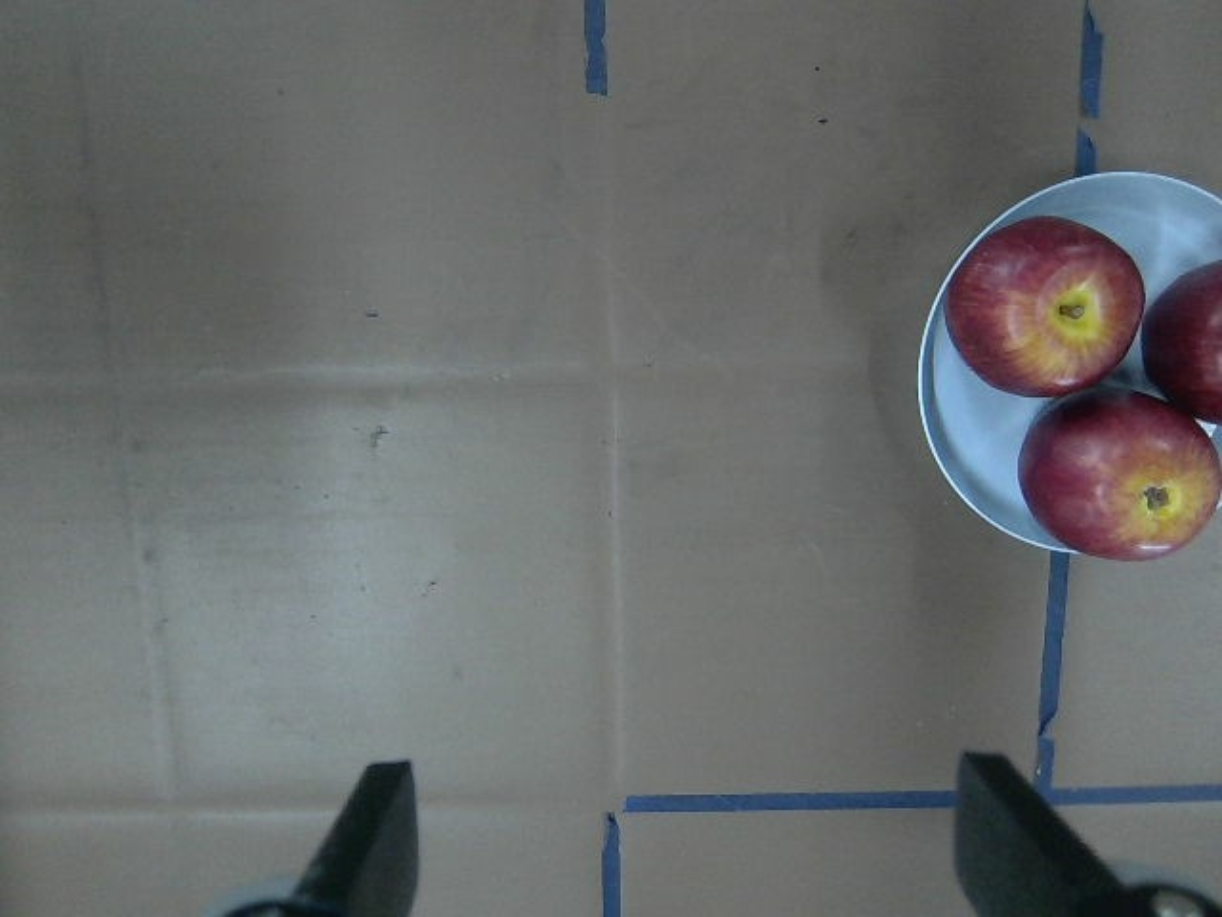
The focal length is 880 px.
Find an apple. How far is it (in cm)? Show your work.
Position in the image: (1045, 300)
Edge pixels: (960, 265), (1127, 349)
Size in the image = √((1127 - 960)² + (349 - 265)²) = 187 px
Real size ≈ 7.8 cm
Depth = focal length × real size / size in the image = 880 × 7.8 / 187 = 36.7 cm
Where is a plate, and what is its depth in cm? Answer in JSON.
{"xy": [1159, 218], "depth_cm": 42.5}
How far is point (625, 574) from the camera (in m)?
0.463
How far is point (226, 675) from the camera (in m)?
0.473
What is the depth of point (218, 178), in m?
0.429
